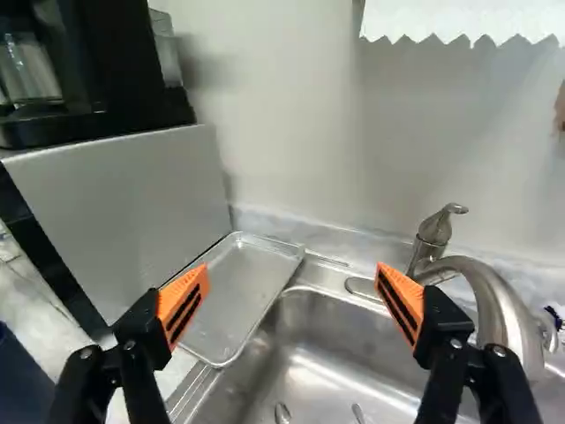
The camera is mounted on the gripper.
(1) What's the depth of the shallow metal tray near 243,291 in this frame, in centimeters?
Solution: Around 45.9 centimeters.
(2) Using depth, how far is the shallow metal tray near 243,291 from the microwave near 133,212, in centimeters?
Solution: approx 25.8 centimeters
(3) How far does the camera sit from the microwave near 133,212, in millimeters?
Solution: Somewhere near 357 millimeters.
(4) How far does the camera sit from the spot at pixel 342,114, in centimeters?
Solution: 42.4 centimeters from the camera.
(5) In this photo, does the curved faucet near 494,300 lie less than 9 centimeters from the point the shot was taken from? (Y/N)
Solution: N
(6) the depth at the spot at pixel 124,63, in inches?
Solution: Looks like 12.6 inches.
